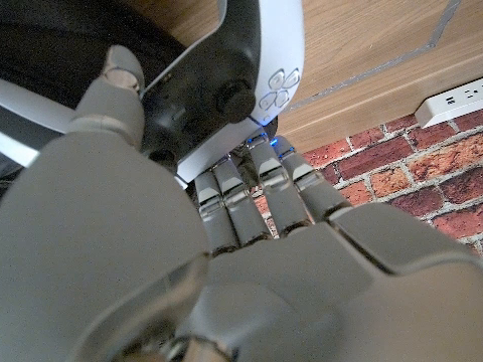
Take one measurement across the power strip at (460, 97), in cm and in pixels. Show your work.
Actual span ≈ 5.9 cm
Opposite edges: (457, 88), (466, 112)
Span in the image = √((466 − 457)² + (112 − 88)²) = 26 px
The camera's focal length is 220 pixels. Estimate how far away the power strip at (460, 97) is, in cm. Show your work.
Distance from the camera = focal length × actual span ÷ span in the image = 220 × 5.9 ÷ 26 = 49.9 cm
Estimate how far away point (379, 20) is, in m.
0.300
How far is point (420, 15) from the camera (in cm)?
30.7
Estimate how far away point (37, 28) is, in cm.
13.2
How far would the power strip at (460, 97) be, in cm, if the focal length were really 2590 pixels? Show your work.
Distance from the camera = focal length × actual span ÷ span in the image = 2590 × 5.9 ÷ 26 = 587.7 cm
